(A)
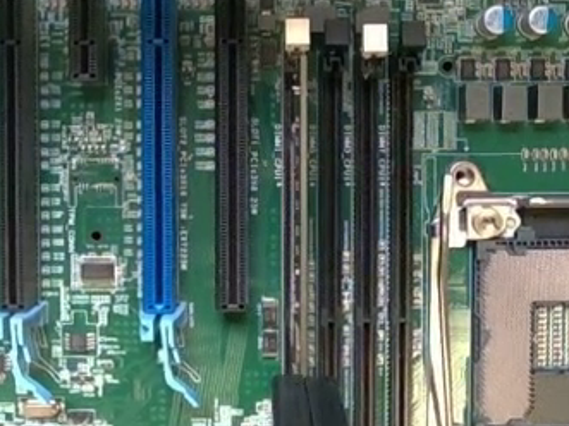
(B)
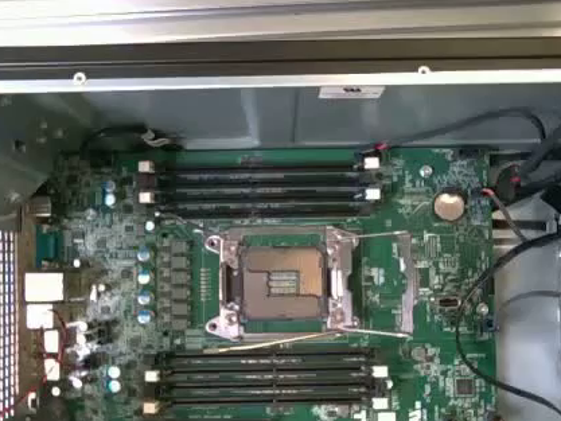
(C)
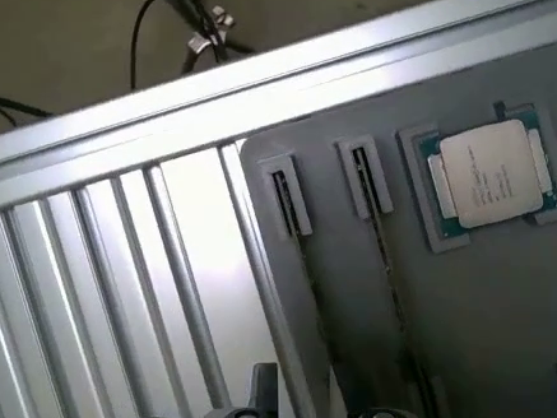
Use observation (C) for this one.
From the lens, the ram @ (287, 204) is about twenty-two centimetres away.
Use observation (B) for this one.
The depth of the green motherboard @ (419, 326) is thirty-five centimetres.
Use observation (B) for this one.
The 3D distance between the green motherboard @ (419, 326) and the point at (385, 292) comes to three centimetres.
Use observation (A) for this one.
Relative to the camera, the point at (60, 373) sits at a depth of twenty centimetres.
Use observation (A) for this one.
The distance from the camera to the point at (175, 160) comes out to twenty centimetres.
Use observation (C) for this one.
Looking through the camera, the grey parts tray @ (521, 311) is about twenty-four centimetres away.
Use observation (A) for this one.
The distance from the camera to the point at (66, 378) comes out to twenty centimetres.
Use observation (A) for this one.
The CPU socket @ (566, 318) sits twenty-one centimetres from the camera.
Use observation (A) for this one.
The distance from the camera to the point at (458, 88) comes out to twenty centimetres.
